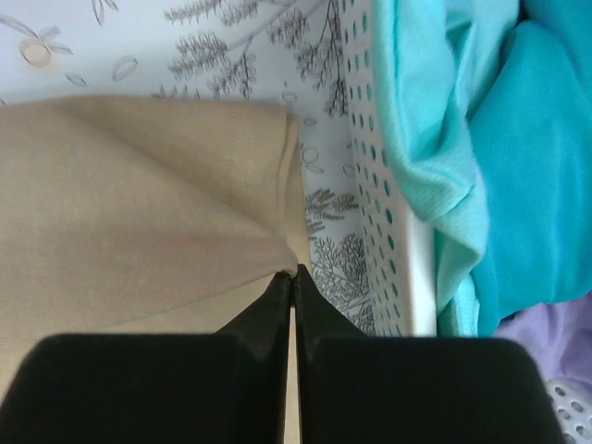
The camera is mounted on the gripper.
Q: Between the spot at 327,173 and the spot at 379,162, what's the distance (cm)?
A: About 5 centimeters.
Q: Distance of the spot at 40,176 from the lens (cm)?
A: About 14 centimeters.
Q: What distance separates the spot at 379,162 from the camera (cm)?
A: About 14 centimeters.
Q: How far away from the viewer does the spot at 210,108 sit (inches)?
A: About 6 inches.
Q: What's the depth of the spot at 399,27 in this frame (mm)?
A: About 69 millimeters.
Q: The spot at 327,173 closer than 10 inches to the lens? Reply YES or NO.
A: YES.
